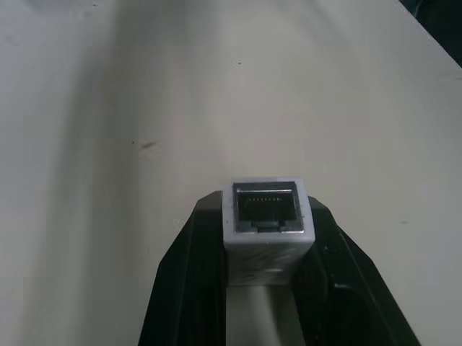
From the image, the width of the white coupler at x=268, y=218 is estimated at 0.021 metres.
